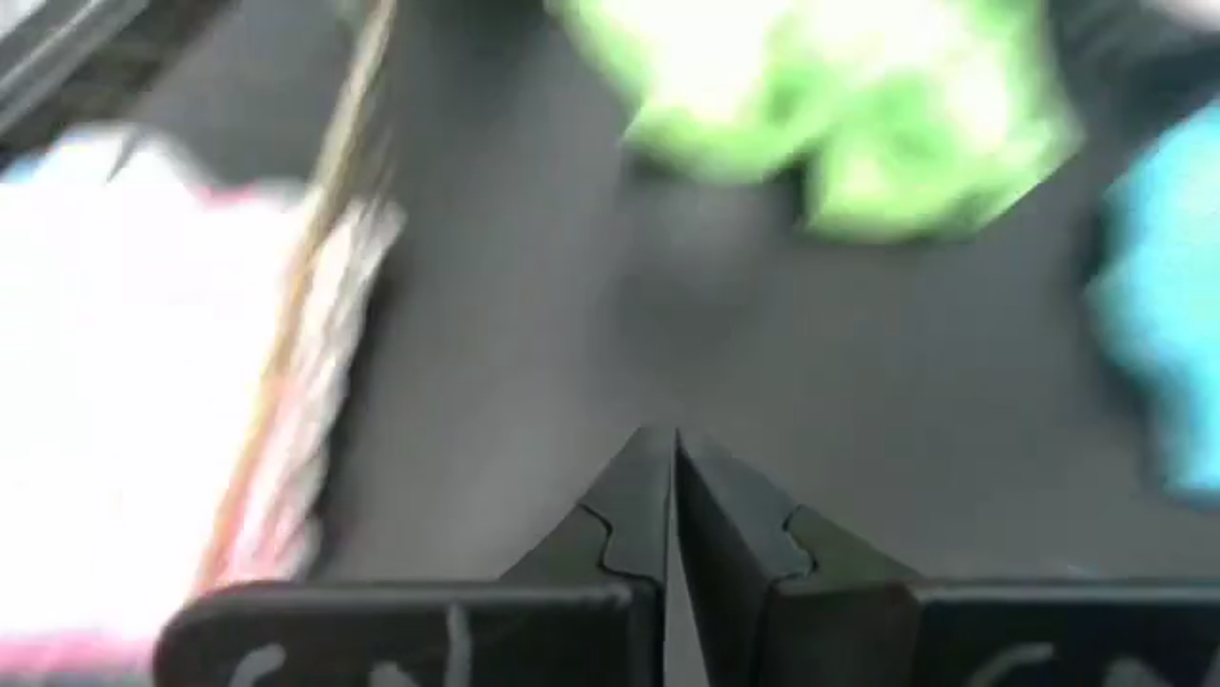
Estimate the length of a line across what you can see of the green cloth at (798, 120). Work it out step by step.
True size ≈ 24.5 cm
Opposite edges: (633, 120), (1072, 120)
Size in the image = 1072 − 633 = 439 px
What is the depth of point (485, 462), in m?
0.263
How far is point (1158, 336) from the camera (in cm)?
28.7
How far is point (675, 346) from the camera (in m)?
0.284
